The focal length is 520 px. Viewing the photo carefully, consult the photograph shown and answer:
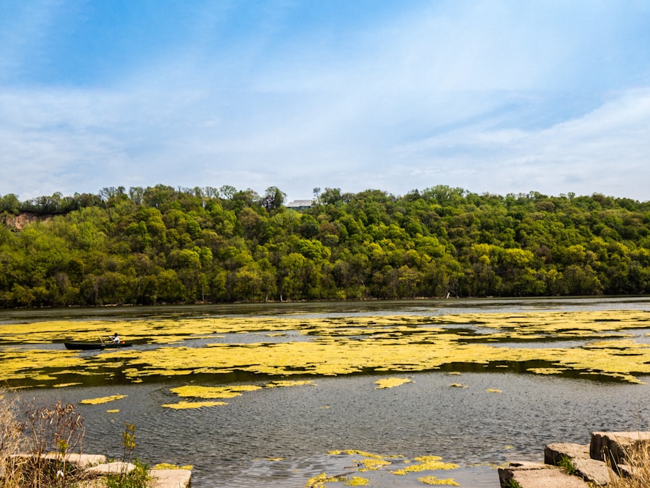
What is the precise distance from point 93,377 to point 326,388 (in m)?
9.51

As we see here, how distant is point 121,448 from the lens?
11.4 m

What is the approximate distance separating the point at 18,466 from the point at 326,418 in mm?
7883

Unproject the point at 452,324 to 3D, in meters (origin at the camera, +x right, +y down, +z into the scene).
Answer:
(10.07, 6.40, 41.14)

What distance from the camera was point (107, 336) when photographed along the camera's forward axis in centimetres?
3432

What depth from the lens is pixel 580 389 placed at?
53.7ft

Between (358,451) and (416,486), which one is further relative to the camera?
(358,451)

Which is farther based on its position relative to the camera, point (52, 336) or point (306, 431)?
point (52, 336)

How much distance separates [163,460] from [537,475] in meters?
7.09

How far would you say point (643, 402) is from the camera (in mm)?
14583

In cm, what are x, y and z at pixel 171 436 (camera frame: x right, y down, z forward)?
(-365, 458, 1223)

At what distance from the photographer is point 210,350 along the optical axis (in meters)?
27.1

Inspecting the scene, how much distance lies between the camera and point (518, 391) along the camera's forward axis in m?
16.5

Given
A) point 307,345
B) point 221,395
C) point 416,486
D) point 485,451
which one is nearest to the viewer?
point 416,486

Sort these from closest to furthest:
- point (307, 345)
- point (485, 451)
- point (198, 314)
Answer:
point (485, 451) → point (307, 345) → point (198, 314)

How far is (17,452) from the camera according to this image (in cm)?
828

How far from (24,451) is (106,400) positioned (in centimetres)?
563

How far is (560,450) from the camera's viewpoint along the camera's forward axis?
9027mm

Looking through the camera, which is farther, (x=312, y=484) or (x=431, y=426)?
(x=431, y=426)

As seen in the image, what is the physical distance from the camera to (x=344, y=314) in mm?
59977

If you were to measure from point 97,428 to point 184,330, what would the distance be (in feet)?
91.6

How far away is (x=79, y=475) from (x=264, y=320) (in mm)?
42487

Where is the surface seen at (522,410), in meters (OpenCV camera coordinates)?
(5.37, 4.52, 14.16)
